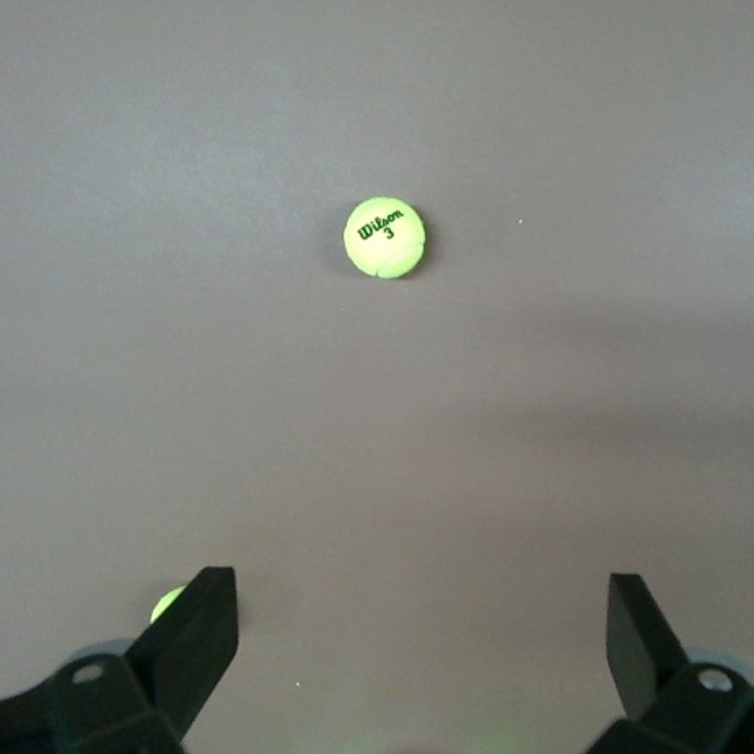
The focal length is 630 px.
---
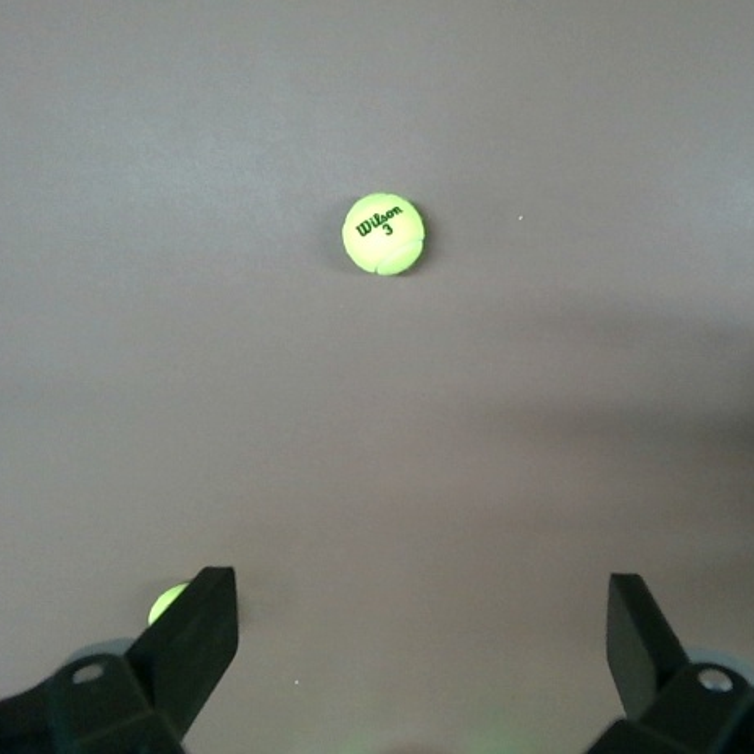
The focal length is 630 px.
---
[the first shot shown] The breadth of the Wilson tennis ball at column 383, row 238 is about 70 mm.
